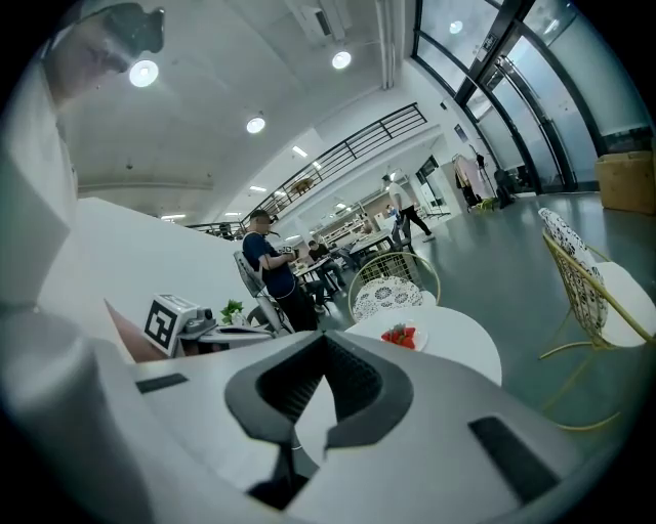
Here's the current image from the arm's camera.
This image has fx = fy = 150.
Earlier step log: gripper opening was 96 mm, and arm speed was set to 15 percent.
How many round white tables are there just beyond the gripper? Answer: There is one round white table just beyond the gripper.
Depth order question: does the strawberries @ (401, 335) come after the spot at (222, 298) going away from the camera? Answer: no
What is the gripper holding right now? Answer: Nothing
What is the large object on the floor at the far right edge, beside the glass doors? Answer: It is a brown box that looks like cardboard.
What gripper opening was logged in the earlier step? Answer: The logged gripper opening was 96 mm.
